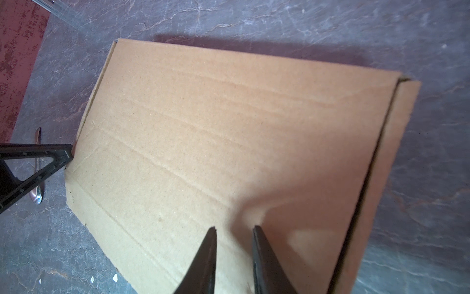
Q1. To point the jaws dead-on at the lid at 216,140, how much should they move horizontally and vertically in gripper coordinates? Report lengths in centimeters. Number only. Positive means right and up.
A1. [-1.2, 3.7]

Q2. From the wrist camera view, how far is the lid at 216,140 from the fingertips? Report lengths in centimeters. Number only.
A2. 6.0

